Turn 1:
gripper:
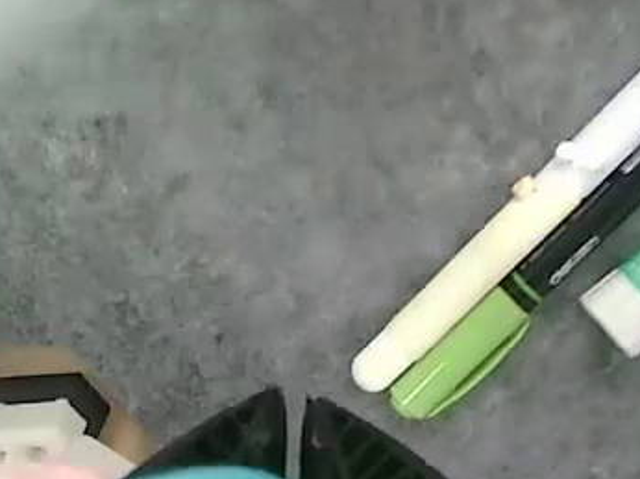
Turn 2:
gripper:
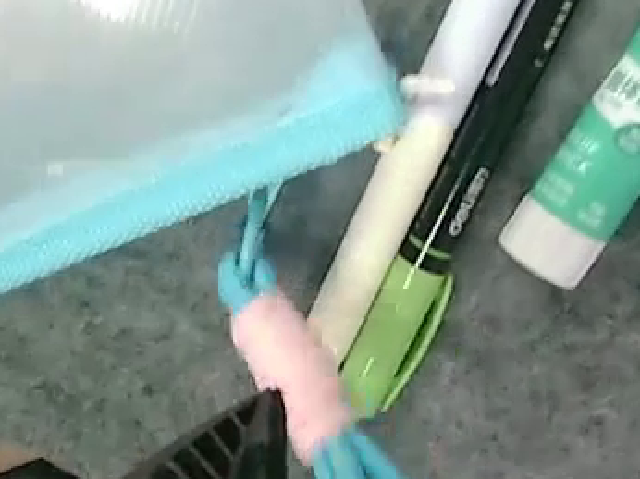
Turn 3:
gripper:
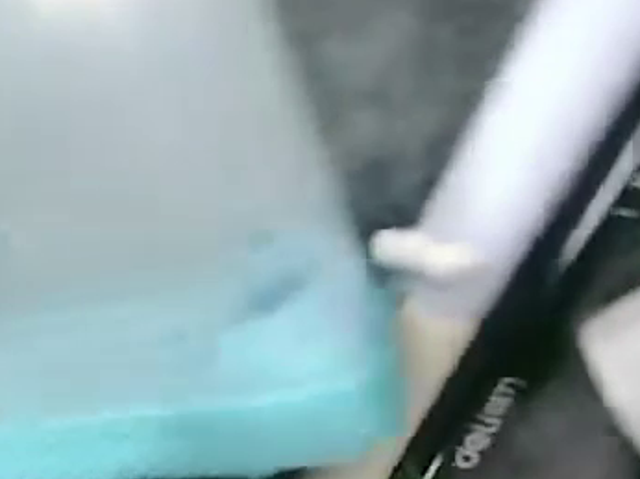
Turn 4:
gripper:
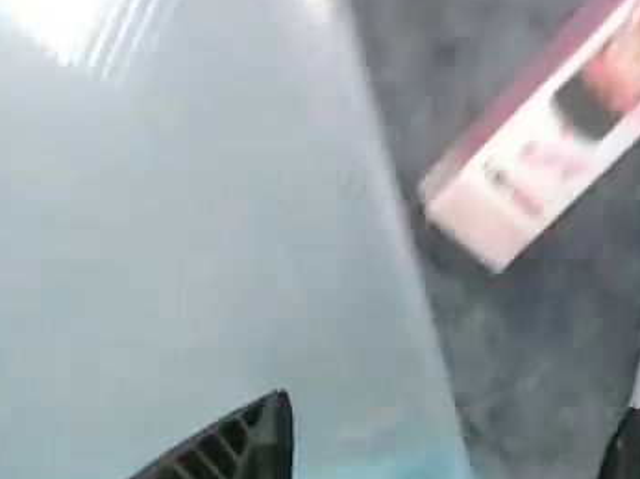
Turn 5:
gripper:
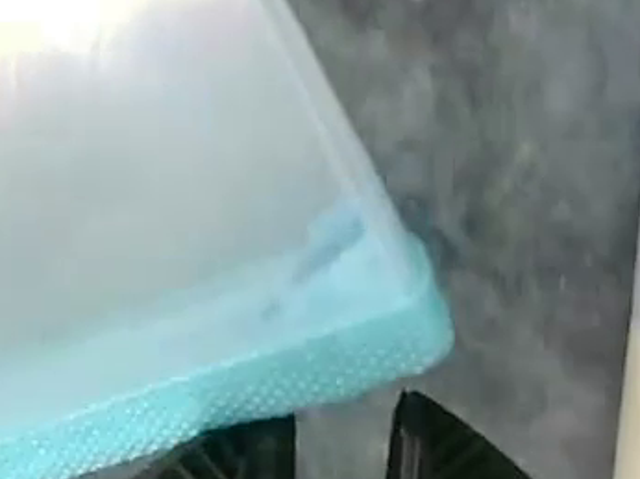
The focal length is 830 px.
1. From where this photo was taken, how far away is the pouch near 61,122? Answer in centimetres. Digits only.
11.7
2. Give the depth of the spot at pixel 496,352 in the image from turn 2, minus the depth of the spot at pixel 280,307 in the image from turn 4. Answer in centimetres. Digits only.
5.2
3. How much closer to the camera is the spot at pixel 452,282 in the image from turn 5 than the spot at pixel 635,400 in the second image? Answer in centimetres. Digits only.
7.6
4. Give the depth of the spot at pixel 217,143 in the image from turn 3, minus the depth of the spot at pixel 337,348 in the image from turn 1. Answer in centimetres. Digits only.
-11.8
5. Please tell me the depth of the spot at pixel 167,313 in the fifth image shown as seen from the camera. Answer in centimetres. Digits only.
12.4
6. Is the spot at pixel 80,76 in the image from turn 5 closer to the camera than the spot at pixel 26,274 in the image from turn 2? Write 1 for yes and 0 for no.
1
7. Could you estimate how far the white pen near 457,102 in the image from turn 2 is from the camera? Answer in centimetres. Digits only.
17.1
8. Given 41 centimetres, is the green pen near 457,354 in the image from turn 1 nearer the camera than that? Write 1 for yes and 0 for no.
1
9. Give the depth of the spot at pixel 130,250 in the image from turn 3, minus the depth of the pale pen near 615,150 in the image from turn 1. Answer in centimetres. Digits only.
-8.9
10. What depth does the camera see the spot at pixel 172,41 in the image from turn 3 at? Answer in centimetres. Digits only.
9.2
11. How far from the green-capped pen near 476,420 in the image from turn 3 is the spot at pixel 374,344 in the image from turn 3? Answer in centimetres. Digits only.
1.9
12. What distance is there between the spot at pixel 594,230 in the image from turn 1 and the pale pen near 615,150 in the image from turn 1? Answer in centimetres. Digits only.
2.0
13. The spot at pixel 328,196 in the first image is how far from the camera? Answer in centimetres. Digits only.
20.4
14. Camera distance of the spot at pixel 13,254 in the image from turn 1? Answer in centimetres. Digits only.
20.6
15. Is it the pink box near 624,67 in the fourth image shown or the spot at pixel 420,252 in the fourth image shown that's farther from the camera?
spot at pixel 420,252 in the fourth image shown
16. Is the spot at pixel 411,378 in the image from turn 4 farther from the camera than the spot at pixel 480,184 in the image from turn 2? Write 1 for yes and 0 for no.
0
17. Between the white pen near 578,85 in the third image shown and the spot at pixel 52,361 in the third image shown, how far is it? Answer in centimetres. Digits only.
7.7
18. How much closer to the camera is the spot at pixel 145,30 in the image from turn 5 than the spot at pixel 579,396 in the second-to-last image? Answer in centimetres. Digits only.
3.9
